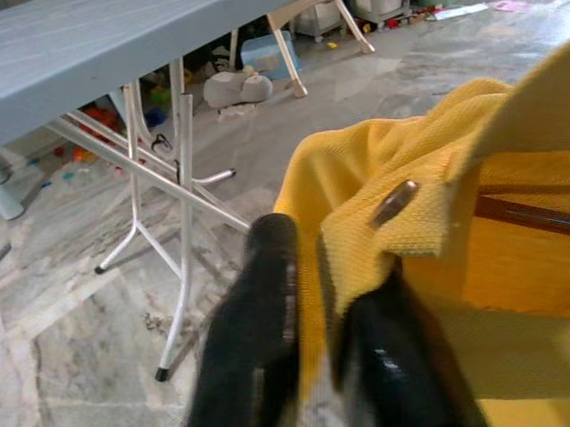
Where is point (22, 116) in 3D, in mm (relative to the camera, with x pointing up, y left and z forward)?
(106, 285, 403)

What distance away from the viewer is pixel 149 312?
3.399ft

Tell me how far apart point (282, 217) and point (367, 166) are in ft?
0.170

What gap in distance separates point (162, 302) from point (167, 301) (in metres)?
0.013

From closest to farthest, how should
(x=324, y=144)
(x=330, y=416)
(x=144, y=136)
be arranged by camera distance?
1. (x=324, y=144)
2. (x=330, y=416)
3. (x=144, y=136)

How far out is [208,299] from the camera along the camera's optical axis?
102.8 cm

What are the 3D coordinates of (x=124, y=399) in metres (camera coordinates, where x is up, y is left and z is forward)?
(-0.442, 0.381, 0.873)

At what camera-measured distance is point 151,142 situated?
2.966 feet

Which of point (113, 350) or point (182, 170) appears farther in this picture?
point (113, 350)

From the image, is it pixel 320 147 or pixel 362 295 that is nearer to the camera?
pixel 362 295

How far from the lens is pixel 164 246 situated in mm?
1224

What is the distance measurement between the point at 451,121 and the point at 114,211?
1492 millimetres

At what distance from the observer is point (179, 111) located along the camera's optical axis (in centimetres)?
75.4

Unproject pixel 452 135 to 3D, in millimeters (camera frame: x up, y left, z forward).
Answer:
(19, -41, 90)

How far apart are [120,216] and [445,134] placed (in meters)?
1.449

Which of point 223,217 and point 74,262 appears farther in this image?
point 74,262

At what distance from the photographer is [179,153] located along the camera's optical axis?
794 millimetres

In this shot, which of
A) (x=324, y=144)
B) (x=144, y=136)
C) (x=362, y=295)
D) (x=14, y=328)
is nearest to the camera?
(x=362, y=295)

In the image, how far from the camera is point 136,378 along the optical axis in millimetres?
903

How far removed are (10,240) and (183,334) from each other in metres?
0.944

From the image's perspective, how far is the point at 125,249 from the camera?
117.1 centimetres

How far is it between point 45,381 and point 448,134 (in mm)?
1179

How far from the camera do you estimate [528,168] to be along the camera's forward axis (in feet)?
0.357
